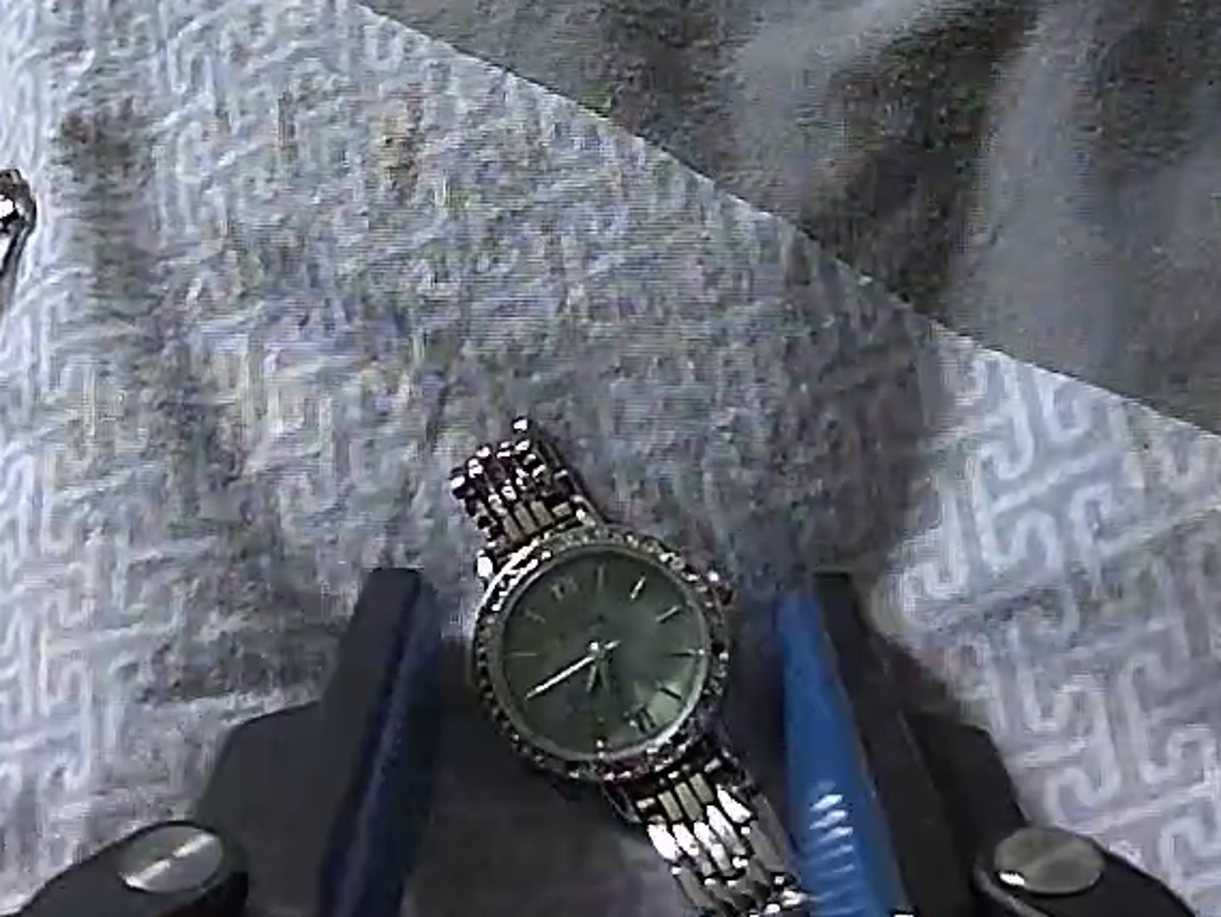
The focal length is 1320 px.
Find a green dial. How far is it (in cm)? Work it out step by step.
Location: (607, 648)
Opposite edges: (522, 733), (680, 576)
Apparent span = √((680 − 522)² + (733 − 576)²) = 223 px
Physical span ≈ 1.9 cm
Distance = focal length × physical span ÷ apparent span = 1320 × 1.9 ÷ 223 = 11.2 cm
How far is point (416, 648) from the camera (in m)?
0.10
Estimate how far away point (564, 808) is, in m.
0.10
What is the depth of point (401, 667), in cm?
9.9
